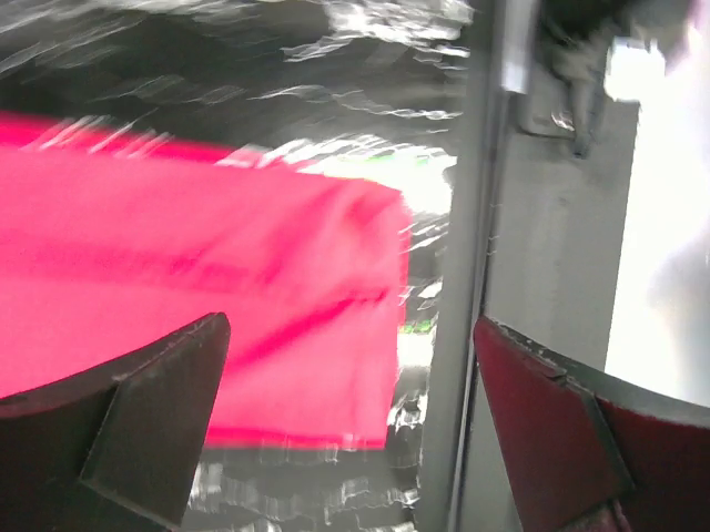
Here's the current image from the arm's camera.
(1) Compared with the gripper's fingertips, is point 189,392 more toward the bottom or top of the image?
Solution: bottom
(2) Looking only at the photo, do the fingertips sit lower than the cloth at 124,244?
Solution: yes
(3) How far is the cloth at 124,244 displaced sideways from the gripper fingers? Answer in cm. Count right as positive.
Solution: -17.4
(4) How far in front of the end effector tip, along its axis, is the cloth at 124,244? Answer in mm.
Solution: 141
